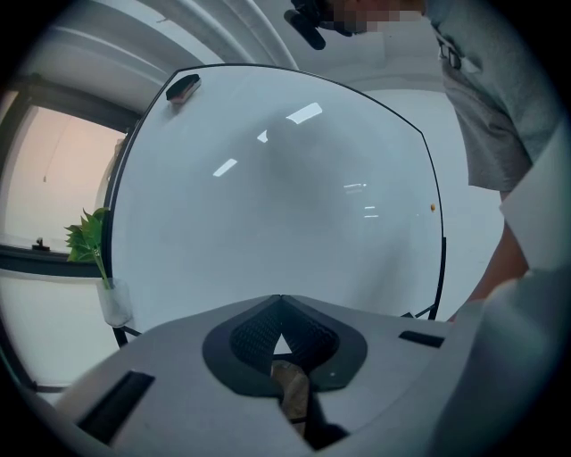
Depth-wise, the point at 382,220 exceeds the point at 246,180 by 5.3 centimeters.
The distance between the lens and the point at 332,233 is 31.8 centimeters.
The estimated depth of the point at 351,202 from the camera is 31.1 centimeters.
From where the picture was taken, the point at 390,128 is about 32.9 centimeters away.
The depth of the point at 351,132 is 30.5 centimeters.
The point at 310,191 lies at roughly 30.1 centimeters from the camera.
